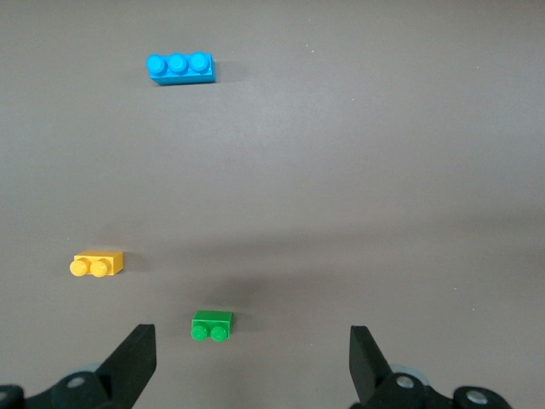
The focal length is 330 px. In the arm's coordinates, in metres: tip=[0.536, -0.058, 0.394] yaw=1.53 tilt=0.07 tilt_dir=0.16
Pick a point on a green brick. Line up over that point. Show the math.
Green brick: pixel (213, 324)
Spot straight below the gripper: (265, 208)
Gap right in the image ≈ -0.091 m
Gap up in the image ≈ -0.184 m
Image right, in the arm's axes = (cos(yaw), sin(yaw)) = (cos(1.53), sin(1.53)) = (0.041, 0.999)
Image up, in the arm's axes = (-sin(yaw), cos(yaw)) = (-0.999, 0.041)
Move = gap right × image right + gap up × image up = -0.091 × (0.041, 0.999) + (-0.184) × (-0.999, 0.041) = (0.180, -0.098) m
New position = tip + move = (0.536, -0.058) + (0.180, -0.098) = (0.716, -0.156) m
Length of the move = √(0.180² + (-0.098)²) = 0.205 m
Lined up before moving (within 0.02 m)? 0.205 ≥ 0.02, so no
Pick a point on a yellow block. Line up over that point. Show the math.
Yellow block: pixel (100, 263)
Spot straight below the gripper: (265, 208)
Gap right in the image ≈ -0.260 m
Gap up in the image ≈ -0.074 m
Image right, in the arm's axes = (cos(yaw), sin(yaw)) = (cos(1.53), sin(1.53)) = (0.041, 0.999)
Image up, in the arm's axes = (-sin(yaw), cos(yaw)) = (-0.999, 0.041)
Move = gap right × image right + gap up × image up = -0.260 × (0.041, 0.999) + (-0.074) × (-0.999, 0.041) = (0.063, -0.263) m
New position = tip + move = (0.536, -0.058) + (0.063, -0.263) = (0.599, -0.321) m
Length of the move = √(0.063² + (-0.263)²) = 0.270 m
Lined up before moving (within 0.02 m)? 0.270 ≥ 0.02, so no
